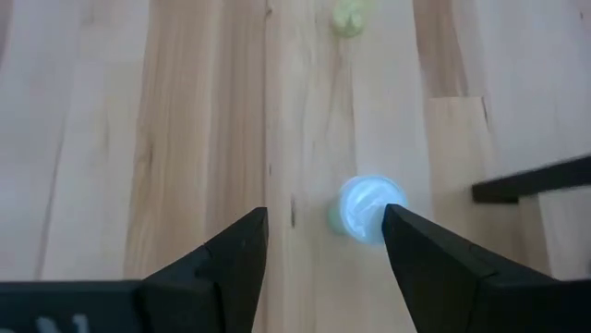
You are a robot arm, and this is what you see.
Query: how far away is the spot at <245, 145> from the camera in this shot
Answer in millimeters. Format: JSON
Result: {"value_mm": 179}
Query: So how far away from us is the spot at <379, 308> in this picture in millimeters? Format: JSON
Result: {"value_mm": 163}
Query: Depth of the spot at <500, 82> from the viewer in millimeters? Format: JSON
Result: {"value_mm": 190}
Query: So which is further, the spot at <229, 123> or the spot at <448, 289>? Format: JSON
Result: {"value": "spot at <229, 123>"}
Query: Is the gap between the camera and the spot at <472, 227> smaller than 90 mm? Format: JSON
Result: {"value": false}
